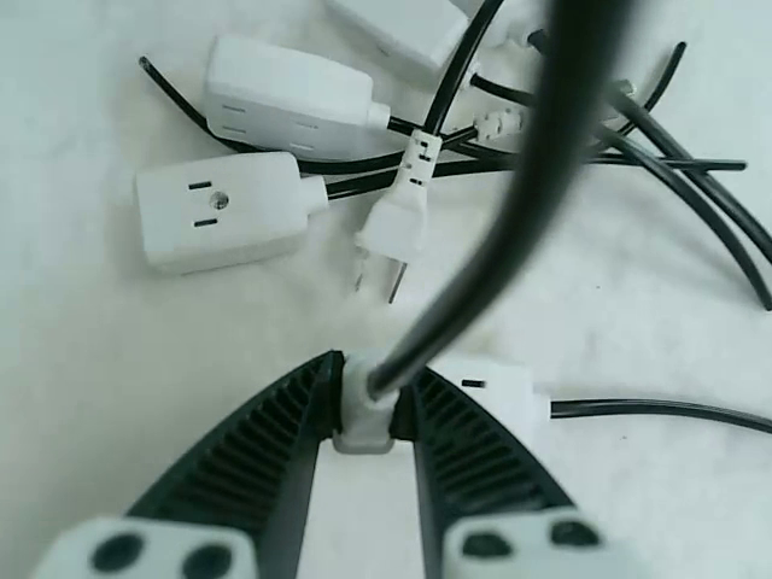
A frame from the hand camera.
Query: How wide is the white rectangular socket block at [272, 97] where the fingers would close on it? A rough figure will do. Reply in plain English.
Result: Probably around 31 millimeters.
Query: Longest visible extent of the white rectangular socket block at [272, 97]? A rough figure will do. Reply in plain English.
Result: It measures roughly 55 millimeters.
